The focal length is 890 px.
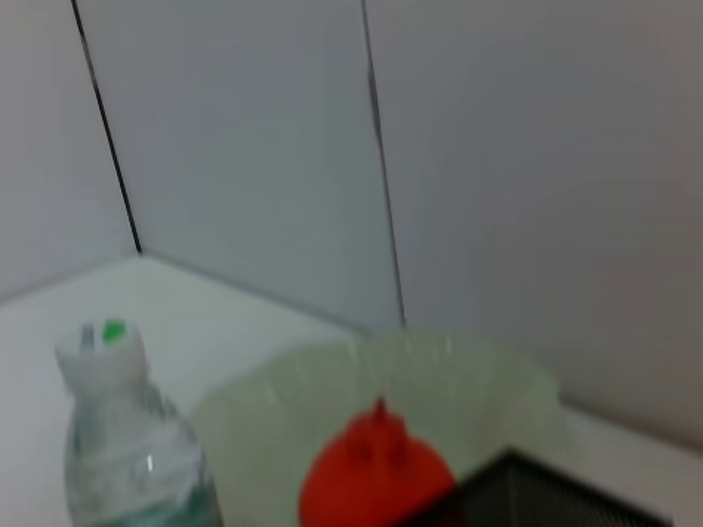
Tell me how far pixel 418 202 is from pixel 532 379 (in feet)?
0.513

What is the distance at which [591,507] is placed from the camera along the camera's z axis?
327 millimetres

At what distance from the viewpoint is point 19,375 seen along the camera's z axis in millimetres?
725

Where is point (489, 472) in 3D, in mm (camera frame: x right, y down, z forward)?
(53, 81, 346)

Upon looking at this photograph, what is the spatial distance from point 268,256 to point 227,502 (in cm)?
31.8

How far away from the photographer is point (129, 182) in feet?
3.028

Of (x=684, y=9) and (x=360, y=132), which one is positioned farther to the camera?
(x=360, y=132)

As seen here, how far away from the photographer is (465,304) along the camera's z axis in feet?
2.007

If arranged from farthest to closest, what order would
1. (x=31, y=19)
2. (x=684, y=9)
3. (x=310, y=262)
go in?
1. (x=31, y=19)
2. (x=310, y=262)
3. (x=684, y=9)

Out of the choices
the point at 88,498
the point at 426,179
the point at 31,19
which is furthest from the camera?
the point at 31,19

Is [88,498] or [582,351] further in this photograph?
[582,351]

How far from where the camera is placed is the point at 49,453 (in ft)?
1.987

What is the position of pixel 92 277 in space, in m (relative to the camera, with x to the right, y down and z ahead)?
(-0.265, 0.014, 0.912)

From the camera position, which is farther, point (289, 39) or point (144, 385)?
point (289, 39)

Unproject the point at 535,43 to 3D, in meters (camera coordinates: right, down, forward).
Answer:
(0.099, -0.118, 0.495)

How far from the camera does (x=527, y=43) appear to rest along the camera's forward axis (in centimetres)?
49.9

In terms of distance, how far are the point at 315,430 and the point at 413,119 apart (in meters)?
0.209

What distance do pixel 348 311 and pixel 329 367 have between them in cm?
14.9

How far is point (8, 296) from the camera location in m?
0.884

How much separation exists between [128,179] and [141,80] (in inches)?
5.18

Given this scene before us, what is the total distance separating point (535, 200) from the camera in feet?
1.751

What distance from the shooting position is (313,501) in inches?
17.73
